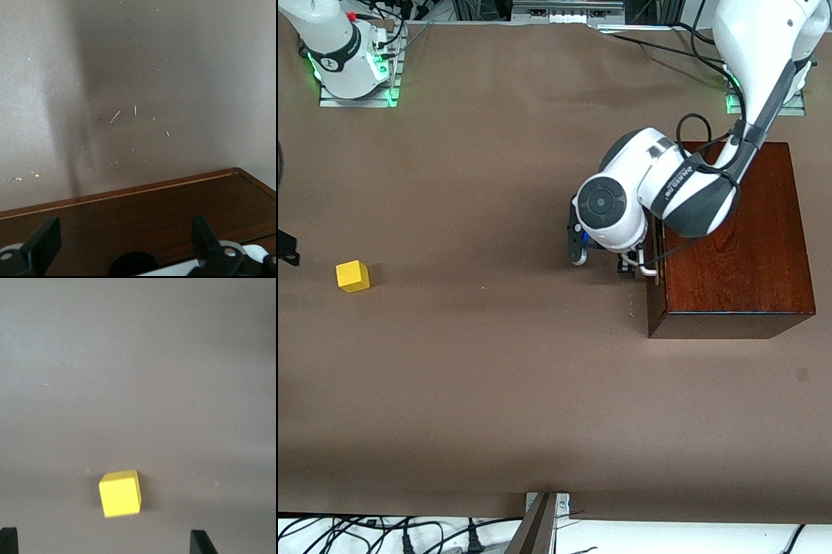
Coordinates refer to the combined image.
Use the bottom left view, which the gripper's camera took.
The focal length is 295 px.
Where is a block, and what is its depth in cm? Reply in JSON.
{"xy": [120, 494], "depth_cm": 39.9}
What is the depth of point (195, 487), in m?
0.429
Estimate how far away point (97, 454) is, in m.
0.441
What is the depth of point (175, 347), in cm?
41.0
